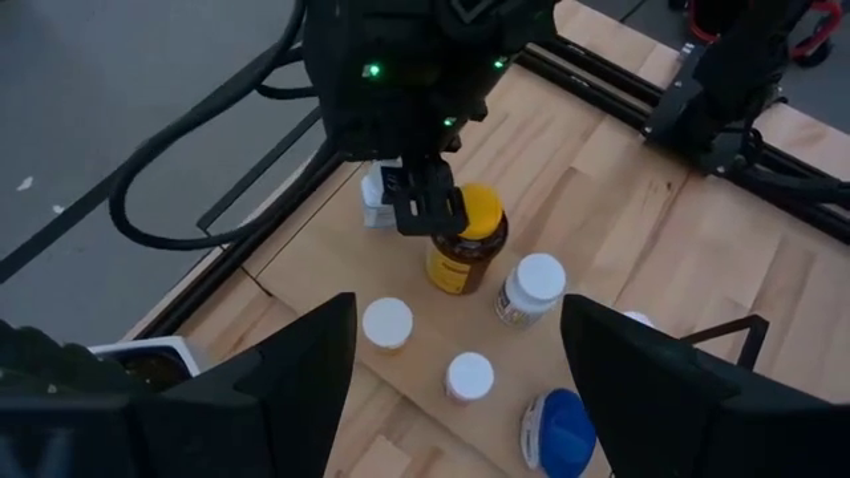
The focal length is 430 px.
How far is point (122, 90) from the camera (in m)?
1.68
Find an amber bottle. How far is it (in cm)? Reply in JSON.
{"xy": [464, 246], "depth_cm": 35.6}
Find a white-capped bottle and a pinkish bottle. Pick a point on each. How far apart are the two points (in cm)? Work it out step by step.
White-capped bottle: pixel (388, 323), depth ≈ 38.4 cm
Pinkish bottle: pixel (468, 377), depth ≈ 35.6 cm
Difference in the image plane ≈ 7.9 cm
Depth difference = 38.4 - 35.6 = 2.8 cm
Distance = √(difference in the image plane² + depth difference²) = √(7.9² + 2.8²) = 8.4 cm
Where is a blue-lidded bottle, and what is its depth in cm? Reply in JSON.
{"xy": [558, 432], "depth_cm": 33.1}
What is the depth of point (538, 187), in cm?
57.8
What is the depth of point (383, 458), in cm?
44.0
